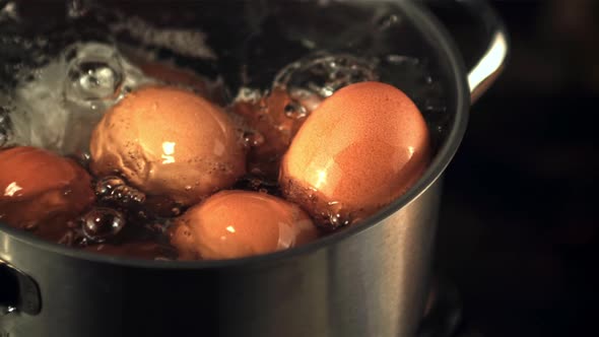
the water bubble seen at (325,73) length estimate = 3.7 centimetres
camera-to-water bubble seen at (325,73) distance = 43.5 centimetres
